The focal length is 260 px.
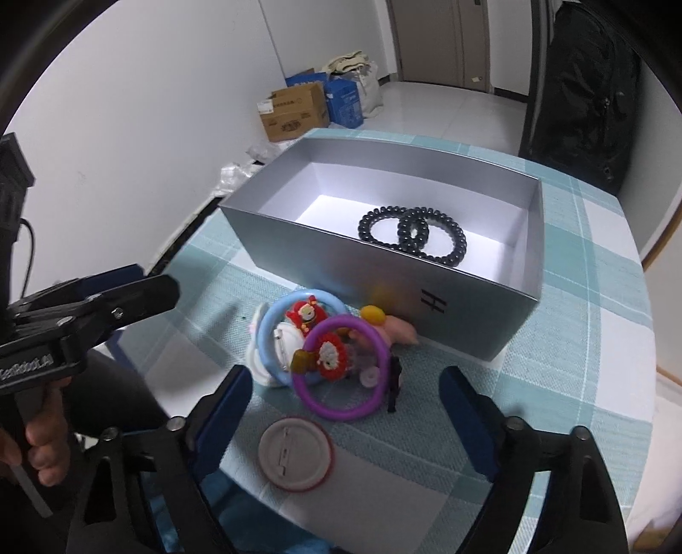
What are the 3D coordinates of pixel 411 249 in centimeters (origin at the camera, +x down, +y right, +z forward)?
(-3.0, 4.2, 16.6)

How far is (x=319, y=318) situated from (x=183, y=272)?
0.156m

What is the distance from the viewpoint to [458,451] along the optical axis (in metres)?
0.106

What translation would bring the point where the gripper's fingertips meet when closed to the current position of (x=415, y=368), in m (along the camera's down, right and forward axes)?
(0.003, 0.036, 0.006)

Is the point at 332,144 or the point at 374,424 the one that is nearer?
the point at 374,424

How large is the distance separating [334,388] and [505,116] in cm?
193.2

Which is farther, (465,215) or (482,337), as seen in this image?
(465,215)

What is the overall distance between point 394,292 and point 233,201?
12.0 centimetres

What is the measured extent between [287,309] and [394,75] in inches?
103.92

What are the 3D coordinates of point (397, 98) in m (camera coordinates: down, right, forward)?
(-1.421, 0.361, 1.480)

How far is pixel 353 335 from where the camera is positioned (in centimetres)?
13.1

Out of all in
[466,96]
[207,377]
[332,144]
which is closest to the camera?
[207,377]

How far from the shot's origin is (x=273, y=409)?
0.443ft

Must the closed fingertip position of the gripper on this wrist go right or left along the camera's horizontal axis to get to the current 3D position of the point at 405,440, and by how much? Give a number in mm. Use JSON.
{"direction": "right", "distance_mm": 28}

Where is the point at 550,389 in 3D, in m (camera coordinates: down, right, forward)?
(0.053, 0.116, 0.109)

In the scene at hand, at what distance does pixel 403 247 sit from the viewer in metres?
0.168

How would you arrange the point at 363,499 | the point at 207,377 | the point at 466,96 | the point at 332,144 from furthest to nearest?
the point at 466,96 → the point at 332,144 → the point at 207,377 → the point at 363,499

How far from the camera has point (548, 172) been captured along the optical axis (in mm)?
212

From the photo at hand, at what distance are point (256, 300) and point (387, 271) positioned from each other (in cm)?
10.6

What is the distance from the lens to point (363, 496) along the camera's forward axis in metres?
0.102

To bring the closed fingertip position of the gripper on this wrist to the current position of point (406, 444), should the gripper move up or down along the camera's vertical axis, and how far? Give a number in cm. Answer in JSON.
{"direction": "down", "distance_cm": 3.7}

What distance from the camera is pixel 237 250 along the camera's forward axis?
0.697ft

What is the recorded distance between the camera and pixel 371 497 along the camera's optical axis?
10.0cm

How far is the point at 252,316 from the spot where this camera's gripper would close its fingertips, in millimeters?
82

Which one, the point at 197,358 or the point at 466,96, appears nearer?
the point at 197,358

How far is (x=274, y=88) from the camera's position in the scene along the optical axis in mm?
941

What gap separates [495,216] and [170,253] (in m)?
1.061
